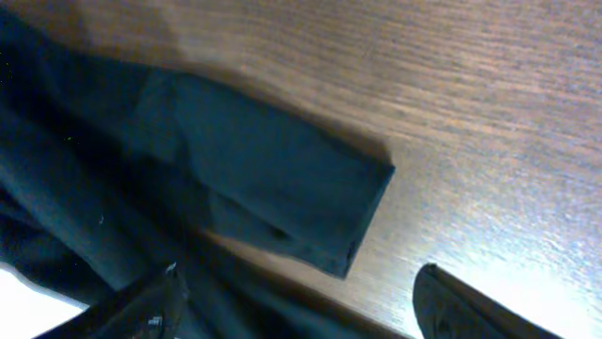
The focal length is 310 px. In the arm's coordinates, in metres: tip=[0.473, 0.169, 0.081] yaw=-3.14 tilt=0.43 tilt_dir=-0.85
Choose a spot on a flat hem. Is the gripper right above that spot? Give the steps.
Flat hem: at (361, 217)
Spot straight below the gripper: (337, 220)
Gap right in the picture: about 0.013 m
Gap up in the picture: about 0.002 m
Picture right, in the arm's axes = (cos(yaw), sin(yaw)) = (cos(-3.14), sin(-3.14)) = (-1.000, -0.002)
Picture up, in the arm's axes = (-sin(yaw), cos(yaw)) = (0.002, -1.000)
Move = gap right * picture right + gap up * picture up = 0.013 * (-1.000, -0.002) + 0.002 * (0.002, -1.000) = (-0.013, -0.002) m
New position = tip + move = (0.473, 0.169) + (-0.013, -0.002) = (0.460, 0.167) m
Length of the move = sqrt((-0.013)^2 + (-0.002)^2) = 0.013 m
Lined up (within 0.02 m)? 0.013 < 0.02, so yes
